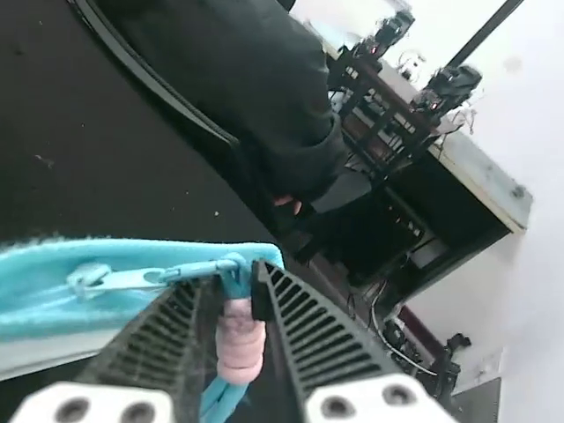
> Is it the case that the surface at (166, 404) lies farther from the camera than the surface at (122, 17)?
Nope.
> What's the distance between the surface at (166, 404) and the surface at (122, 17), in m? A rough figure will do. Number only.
0.60
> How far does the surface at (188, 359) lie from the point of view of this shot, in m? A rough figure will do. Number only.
0.09
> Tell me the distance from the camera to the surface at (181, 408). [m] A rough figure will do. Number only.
0.08
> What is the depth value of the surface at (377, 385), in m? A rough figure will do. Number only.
0.08
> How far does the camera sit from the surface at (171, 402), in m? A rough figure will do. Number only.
0.08
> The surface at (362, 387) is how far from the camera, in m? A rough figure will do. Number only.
0.08
